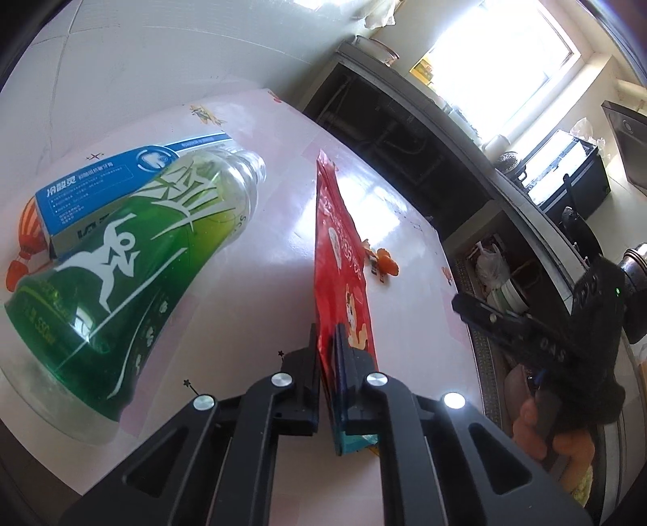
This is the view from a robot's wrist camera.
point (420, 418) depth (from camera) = 6.6 cm
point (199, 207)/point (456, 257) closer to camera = point (199, 207)
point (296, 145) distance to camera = 38.4 cm
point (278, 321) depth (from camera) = 17.5 cm
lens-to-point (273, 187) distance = 27.0 cm
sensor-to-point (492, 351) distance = 65.8 cm
